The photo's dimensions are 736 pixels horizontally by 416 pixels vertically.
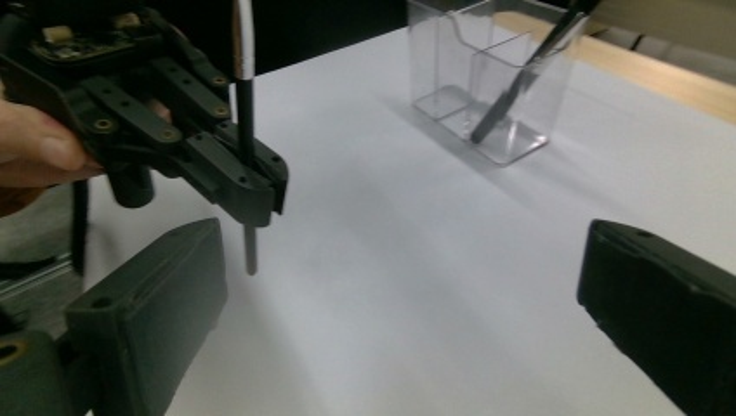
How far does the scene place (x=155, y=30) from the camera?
0.571ft

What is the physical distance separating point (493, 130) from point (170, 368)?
0.272 m

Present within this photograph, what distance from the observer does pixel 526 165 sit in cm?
29.9

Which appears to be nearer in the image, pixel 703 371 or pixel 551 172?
pixel 703 371

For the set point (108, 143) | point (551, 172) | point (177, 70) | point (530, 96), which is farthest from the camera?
point (551, 172)

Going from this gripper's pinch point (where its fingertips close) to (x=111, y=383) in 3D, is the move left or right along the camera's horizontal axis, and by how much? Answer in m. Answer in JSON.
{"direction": "left", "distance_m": 0.047}

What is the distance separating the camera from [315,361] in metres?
0.210

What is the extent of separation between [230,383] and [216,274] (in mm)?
156

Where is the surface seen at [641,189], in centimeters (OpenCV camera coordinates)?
(19.6, -1.3, 26.8)

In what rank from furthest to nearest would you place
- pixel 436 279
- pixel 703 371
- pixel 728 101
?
pixel 728 101 > pixel 436 279 > pixel 703 371

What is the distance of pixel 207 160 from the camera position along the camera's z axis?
0.459ft

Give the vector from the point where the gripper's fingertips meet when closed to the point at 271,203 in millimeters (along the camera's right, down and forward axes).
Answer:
(-45, -8, 32)

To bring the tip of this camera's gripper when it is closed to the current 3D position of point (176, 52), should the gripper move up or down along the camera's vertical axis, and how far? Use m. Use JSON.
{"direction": "up", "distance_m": 0.079}

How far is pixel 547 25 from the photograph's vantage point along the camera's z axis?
0.892 ft

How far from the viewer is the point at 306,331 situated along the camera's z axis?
224mm

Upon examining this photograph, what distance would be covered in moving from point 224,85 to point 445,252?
0.543ft

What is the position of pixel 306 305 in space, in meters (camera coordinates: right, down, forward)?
(-0.038, 0.062, 0.236)

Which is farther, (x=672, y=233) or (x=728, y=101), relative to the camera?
(x=728, y=101)

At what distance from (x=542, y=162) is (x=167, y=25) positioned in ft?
0.885

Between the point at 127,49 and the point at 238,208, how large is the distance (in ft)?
0.297

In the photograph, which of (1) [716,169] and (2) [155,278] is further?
(1) [716,169]

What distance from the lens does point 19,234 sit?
1336mm

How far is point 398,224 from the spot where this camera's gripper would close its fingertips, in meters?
0.162

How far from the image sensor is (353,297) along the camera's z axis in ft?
0.773

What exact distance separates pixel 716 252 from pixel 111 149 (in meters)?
0.324

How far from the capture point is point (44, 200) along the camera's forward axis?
145.8 centimetres

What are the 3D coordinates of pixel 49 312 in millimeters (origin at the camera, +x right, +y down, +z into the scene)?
(-920, 306, 1084)
